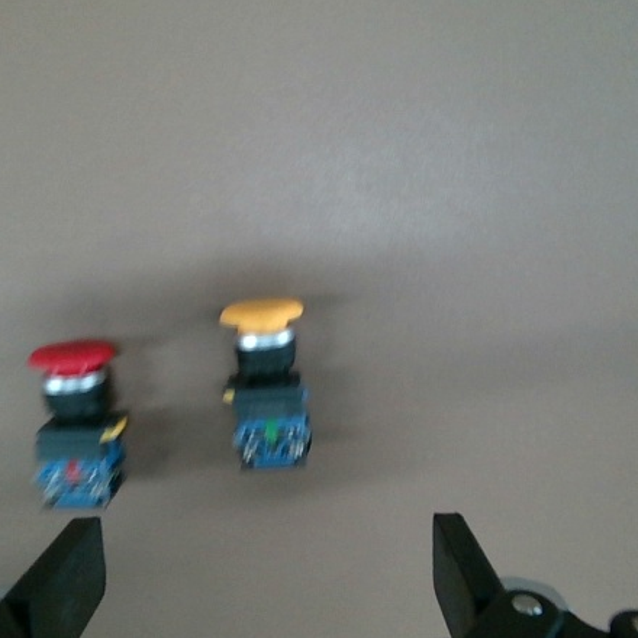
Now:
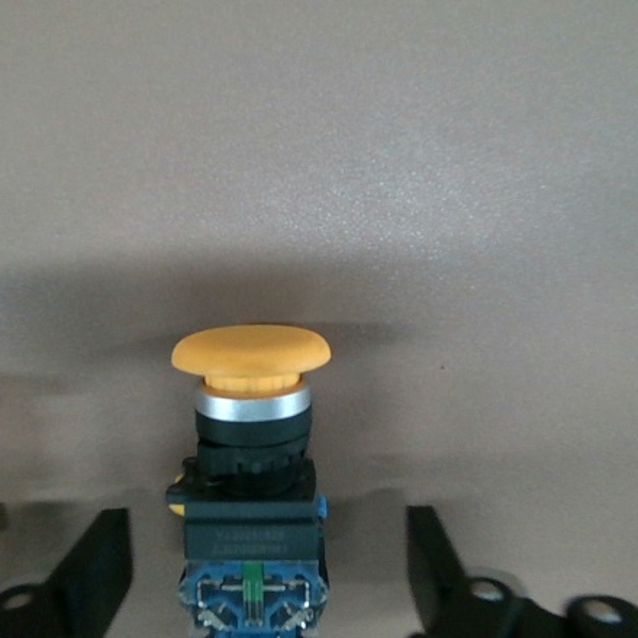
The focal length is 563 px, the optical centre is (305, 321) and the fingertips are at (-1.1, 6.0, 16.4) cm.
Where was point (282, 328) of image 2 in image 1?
[276, 299]
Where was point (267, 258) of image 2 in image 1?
[268, 261]
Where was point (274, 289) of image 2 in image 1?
[273, 277]
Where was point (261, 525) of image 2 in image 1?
[273, 400]
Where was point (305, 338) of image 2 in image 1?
[289, 303]
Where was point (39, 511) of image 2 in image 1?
[150, 413]
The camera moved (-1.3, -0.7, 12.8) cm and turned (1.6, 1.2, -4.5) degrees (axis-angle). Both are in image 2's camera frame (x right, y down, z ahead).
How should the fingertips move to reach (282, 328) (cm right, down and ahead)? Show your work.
Same point in image 1: (276, 299)
Lens distortion: small, but the shift is too small to rely on once the turn is undone
Depth: about 15.0 cm
Right of the camera = (x - centre x) * depth / focal length = (282 - 305) * 15.0 / 563 = -0.6 cm
Down from the camera = (y - centre y) * depth / focal length = (328 - 321) * 15.0 / 563 = 0.2 cm
Offset = (right, down, depth) - fingertips = (-0.6, 0.2, 15.0) - (-1.1, 6.0, 16.4) = (0.5, -5.8, -1.4) cm
Between the fingers? no
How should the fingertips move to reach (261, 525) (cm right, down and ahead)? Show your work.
Same point in image 1: (273, 400)
Lens distortion: small
With the camera's turn undone = (273, 400) rotated by (-1.6, -1.2, 4.5) degrees = (254, 413)
Shift in y = 413 - 525 = -112 px
Pixels from centre = 413 - 321 = 92 px
Depth = (focal length * move down - pixels from centre * move ahead) / shift = (563 * (-0.7) - 92 * 12.8) / (-112) = (-394.1 - 1177.6) / (-112) = -1571.7 / (-112) = 14.0 cm
Right of the camera = (x - centre x) * depth / focal length = (261 - 305) * 14.0 / 563 = -1.1 cm
Down from the camera = (y - centre y) * depth / focal length = (525 - 321) * 14.0 / 563 = 5.1 cm
Offset = (right, down, depth) - fingertips = (-1.1, 5.1, 14.0) - (-1.1, 6.0, 16.4) = (0.0, -0.9, -2.4) cm
Between the fingers? maybe
